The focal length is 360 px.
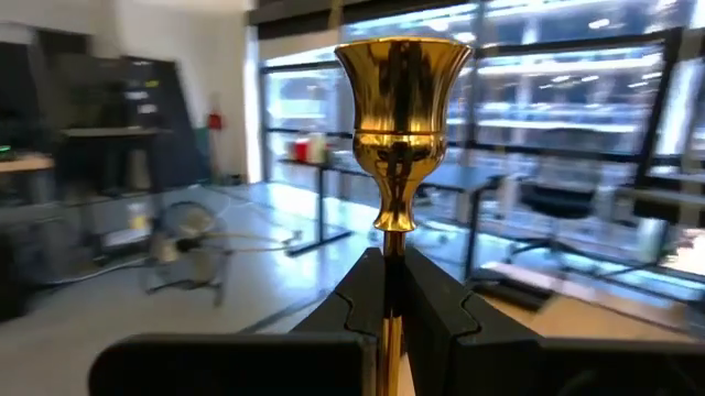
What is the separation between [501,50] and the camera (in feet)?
10.338

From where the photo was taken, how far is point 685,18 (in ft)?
8.029

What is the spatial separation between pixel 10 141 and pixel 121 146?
1.985 ft

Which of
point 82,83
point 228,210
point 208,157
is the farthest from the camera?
point 208,157

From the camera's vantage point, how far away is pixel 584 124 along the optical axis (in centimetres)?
292.0

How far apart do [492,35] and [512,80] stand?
1.464ft

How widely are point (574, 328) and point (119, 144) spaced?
10.121 feet

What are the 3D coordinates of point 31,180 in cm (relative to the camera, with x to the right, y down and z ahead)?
(-200.8, -12.8, 218.4)

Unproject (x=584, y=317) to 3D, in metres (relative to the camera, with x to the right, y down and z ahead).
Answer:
(0.218, 0.111, 0.337)

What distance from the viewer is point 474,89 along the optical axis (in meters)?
3.345

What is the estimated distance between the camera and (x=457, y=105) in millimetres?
3450

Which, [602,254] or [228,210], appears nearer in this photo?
[602,254]

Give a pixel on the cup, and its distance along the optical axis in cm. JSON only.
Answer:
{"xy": [399, 81], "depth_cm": 8.6}

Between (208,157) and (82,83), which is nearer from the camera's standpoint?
(82,83)

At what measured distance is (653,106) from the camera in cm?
90.8

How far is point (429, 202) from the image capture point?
3186 mm

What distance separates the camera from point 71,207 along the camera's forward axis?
2778 mm

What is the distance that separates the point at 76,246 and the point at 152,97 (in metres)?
1.356
